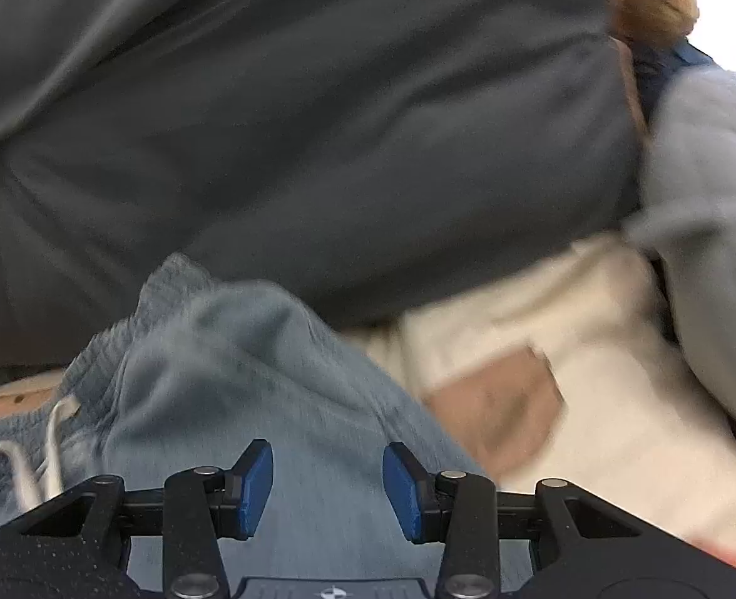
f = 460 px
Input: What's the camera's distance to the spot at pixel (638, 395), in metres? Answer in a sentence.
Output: The z-distance from the camera to the spot at pixel (638, 395) is 0.230 m.
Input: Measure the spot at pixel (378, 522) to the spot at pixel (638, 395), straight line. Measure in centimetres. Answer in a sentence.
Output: The segment joining the spot at pixel (378, 522) and the spot at pixel (638, 395) has a length of 16.1 cm.
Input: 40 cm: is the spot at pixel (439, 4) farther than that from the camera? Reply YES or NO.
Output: NO
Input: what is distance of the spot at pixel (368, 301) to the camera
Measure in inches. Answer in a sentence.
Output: From the viewpoint of this photo, the spot at pixel (368, 301) is 11.0 in away.
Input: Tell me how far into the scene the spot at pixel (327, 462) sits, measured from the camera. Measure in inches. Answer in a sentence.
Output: In this image, the depth of the spot at pixel (327, 462) is roughly 8.8 in.
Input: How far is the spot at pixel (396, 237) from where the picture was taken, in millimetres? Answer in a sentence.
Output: From the lens, the spot at pixel (396, 237) is about 257 mm away.
